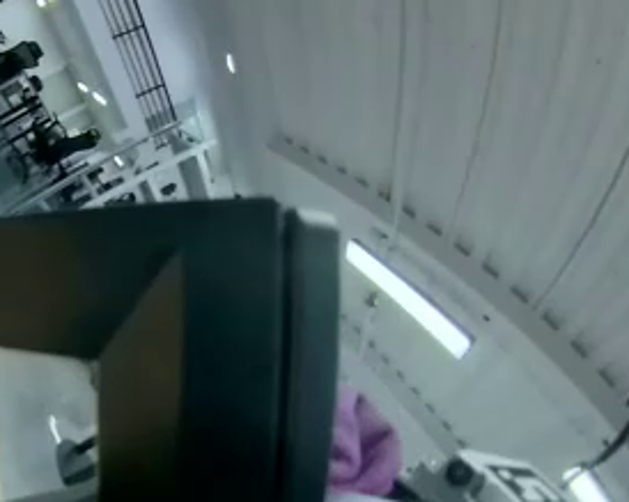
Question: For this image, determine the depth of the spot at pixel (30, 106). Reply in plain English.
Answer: Looks like 11.9 ft.

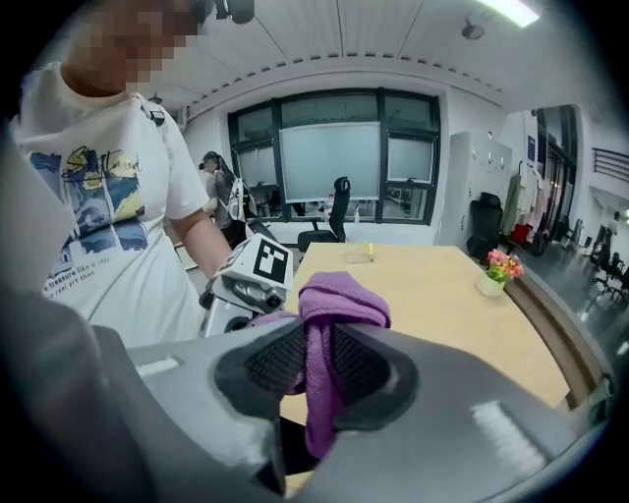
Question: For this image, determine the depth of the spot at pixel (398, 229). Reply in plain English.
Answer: Looks like 7.1 ft.

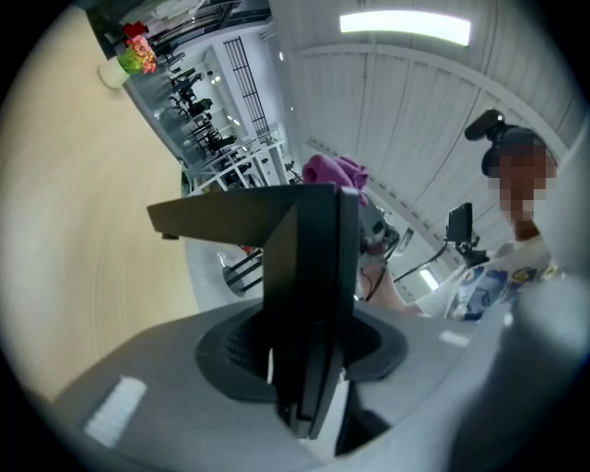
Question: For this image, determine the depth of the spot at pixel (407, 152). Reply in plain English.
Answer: Looks like 4.3 ft.

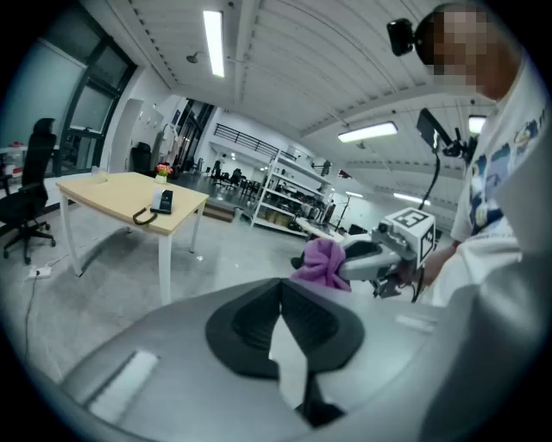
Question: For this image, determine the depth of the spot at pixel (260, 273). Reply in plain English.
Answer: Looks like 5.3 ft.

